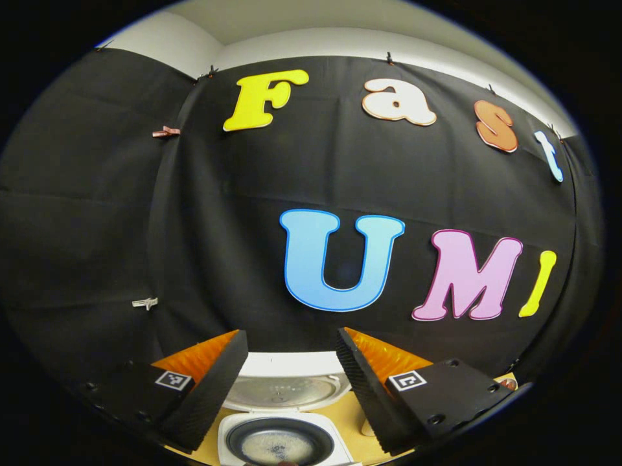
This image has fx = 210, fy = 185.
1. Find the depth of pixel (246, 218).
22.5 inches
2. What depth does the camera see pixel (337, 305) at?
20.6 inches
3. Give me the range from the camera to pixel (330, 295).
20.8 inches
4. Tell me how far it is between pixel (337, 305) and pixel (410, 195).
15.1 inches
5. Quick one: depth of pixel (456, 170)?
18.1 inches
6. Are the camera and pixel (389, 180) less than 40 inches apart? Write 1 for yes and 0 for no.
1
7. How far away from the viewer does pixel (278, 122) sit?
21.9 inches
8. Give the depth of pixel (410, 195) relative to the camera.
19.4 inches
